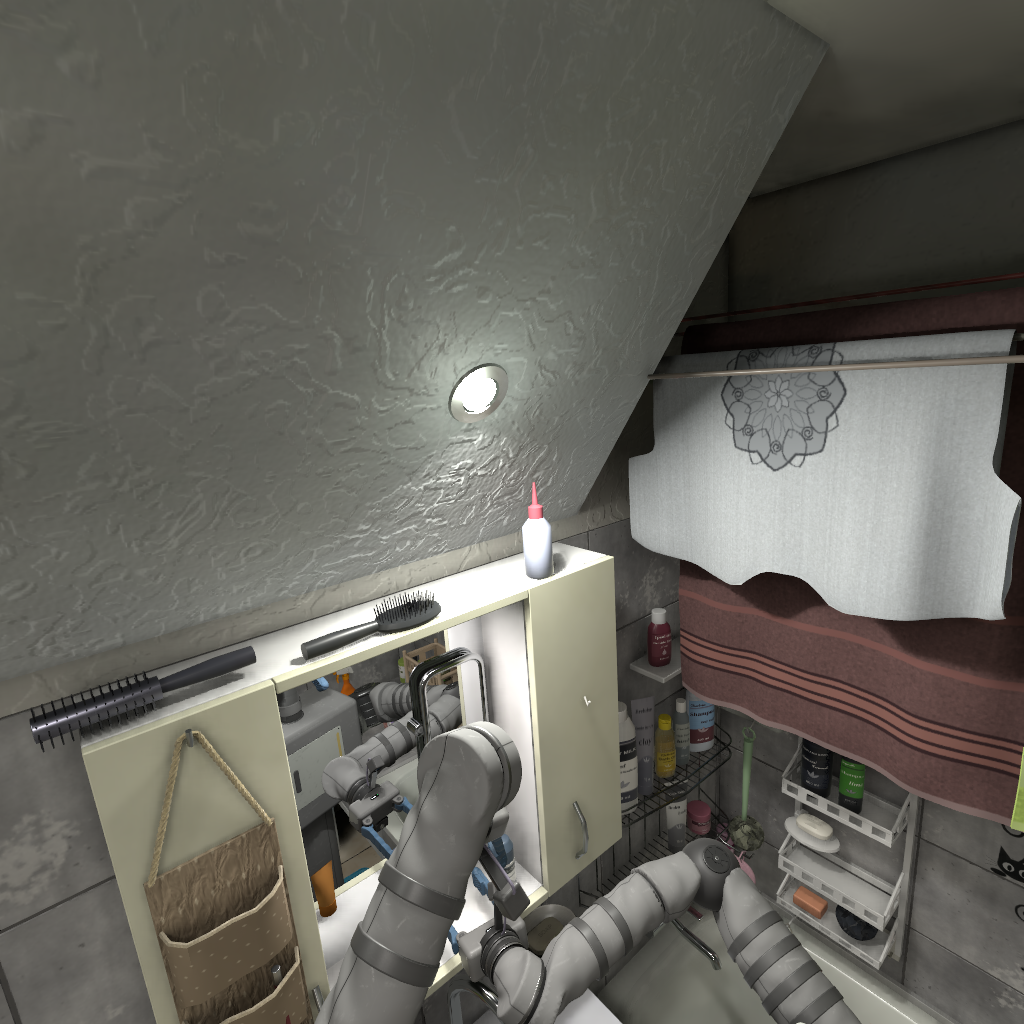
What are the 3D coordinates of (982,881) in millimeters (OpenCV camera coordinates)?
(1003, 787, 1233)

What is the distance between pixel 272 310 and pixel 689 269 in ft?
1.919

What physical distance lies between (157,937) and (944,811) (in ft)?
4.874

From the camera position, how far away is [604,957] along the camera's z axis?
80.7cm

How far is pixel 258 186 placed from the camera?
1.463ft

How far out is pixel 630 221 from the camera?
0.696m

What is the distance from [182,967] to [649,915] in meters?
0.612

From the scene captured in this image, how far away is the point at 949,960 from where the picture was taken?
4.326 ft

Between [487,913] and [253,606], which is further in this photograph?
[487,913]

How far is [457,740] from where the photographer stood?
0.527 m

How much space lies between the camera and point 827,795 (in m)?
1.393

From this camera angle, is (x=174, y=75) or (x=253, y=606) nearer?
(x=174, y=75)

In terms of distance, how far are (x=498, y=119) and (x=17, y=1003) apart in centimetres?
110.5

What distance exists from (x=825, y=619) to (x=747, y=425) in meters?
0.370

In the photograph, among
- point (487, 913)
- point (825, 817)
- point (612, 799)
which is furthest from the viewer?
point (825, 817)

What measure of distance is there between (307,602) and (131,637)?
0.712ft

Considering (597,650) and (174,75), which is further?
(597,650)

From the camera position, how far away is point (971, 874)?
1247mm

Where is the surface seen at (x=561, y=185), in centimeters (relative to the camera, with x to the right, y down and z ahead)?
(5.2, -34.1, 60.4)

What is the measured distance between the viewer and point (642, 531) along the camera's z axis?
111.5 centimetres

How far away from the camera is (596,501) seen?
1210 millimetres

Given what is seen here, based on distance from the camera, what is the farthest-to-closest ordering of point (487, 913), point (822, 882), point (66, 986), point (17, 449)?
point (822, 882) > point (487, 913) > point (66, 986) > point (17, 449)

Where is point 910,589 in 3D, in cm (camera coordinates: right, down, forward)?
(53.9, 10.5, 78.3)
